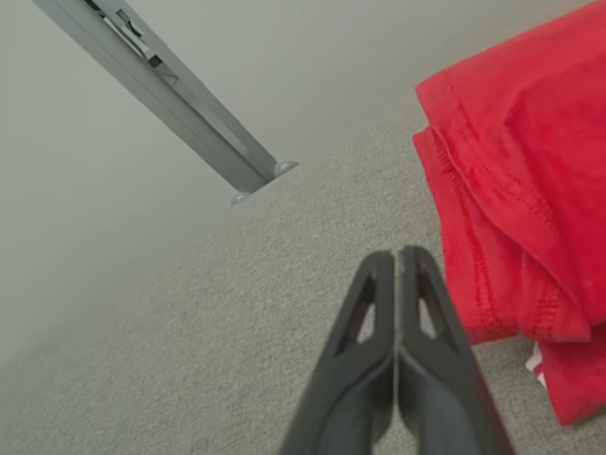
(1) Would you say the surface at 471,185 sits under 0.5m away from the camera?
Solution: yep
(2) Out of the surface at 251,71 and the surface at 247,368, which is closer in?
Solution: the surface at 247,368
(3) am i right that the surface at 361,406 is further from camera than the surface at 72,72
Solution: nope
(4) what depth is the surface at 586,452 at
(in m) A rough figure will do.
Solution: approximately 0.18m
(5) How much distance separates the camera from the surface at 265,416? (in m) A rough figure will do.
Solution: approximately 0.28m
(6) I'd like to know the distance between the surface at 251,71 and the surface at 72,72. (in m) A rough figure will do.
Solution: approximately 0.21m
